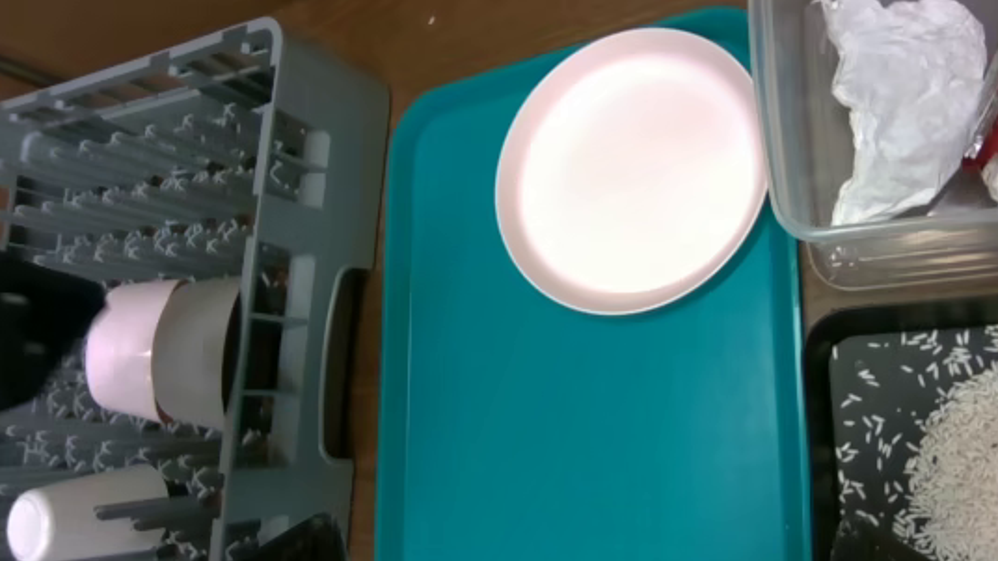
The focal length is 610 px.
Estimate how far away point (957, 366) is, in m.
0.306
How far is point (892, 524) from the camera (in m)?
0.311
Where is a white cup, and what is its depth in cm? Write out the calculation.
Position in the image: (58, 533)
Edges: (80, 478), (95, 555)
Apparent size = sqrt((95 - 80)**2 + (555 - 478)**2) = 78 px
Actual size ~ 6.2 cm
Depth = focal length * actual size / apparent size = 610 * 6.2 / 78 = 48.5 cm
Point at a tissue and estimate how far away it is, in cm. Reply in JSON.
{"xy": [911, 47], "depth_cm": 30.4}
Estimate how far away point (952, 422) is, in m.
0.304
